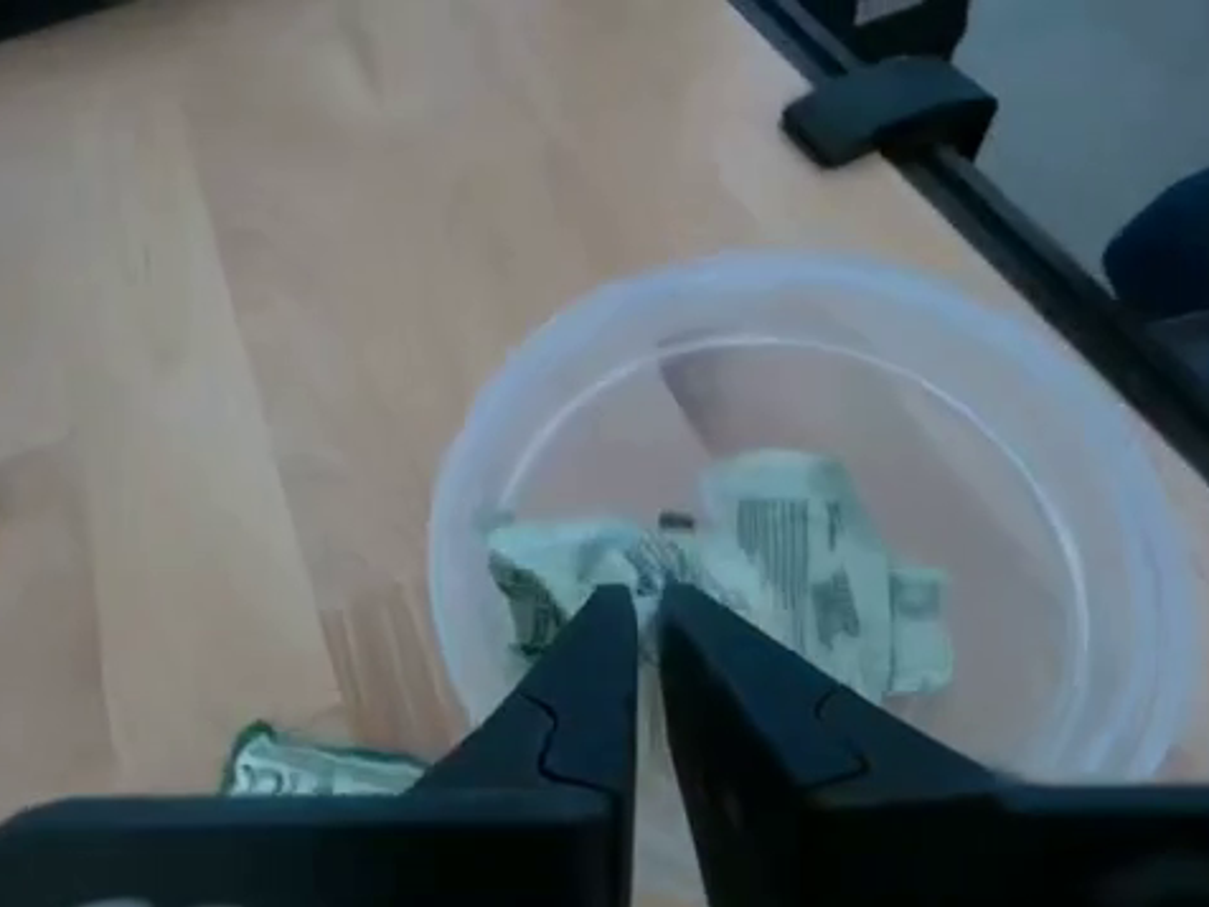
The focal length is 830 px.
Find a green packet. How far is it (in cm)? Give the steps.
Pixel: (283, 765)
Endpoints: (229, 759), (412, 759)
Span in pixels = 412 − 229 = 183 px
Physical span ≈ 3.5 cm
Distance from the camera = focal length × physical span / span in pixels = 830 × 3.5 / 183 = 15.9 cm
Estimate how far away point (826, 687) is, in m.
0.07
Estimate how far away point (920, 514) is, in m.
0.17
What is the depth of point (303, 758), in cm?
15.6
